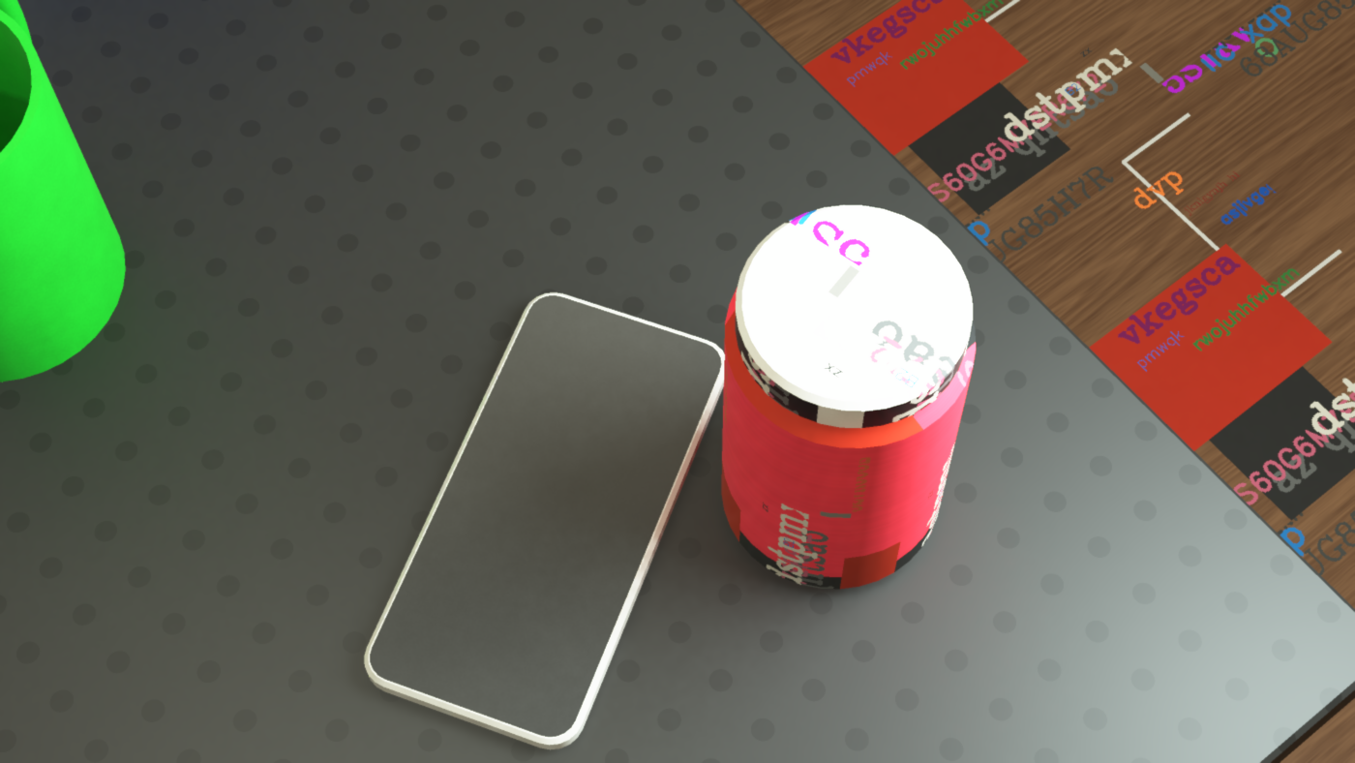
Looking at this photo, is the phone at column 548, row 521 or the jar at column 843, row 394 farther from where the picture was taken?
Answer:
The phone
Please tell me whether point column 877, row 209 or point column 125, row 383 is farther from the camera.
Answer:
Point column 125, row 383
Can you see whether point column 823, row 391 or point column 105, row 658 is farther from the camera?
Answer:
Point column 105, row 658
